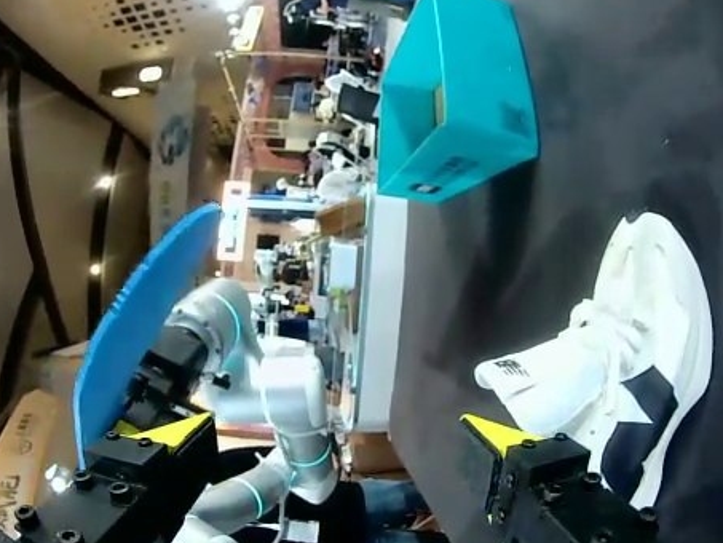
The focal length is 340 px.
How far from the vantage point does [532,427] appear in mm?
149

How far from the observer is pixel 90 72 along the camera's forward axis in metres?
4.128

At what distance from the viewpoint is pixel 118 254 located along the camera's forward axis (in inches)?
233.07

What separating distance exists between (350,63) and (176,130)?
3.649 m

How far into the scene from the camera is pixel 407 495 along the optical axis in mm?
1157

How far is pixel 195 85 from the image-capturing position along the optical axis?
511.6cm

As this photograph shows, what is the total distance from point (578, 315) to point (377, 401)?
4.341 feet

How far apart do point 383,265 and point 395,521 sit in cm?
109.3

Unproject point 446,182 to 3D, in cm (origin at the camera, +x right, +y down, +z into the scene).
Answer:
(15.0, -15.7, 56.6)

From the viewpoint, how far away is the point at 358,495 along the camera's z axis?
3.675 feet

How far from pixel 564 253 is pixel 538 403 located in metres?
0.249

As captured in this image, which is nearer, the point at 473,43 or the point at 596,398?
the point at 596,398

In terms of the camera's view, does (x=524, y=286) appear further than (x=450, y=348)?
No

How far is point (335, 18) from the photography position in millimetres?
4617

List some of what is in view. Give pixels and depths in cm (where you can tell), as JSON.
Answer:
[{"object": "sneaker", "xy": [618, 339], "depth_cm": 16.6}, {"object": "insole", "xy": [131, 328]}, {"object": "teal shoebox", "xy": [466, 98], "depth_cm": 35.7}]

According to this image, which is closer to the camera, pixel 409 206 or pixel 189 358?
pixel 189 358

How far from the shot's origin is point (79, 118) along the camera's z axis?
4.169 meters

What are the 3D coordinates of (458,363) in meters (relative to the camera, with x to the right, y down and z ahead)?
(0.178, 0.162, 0.573)
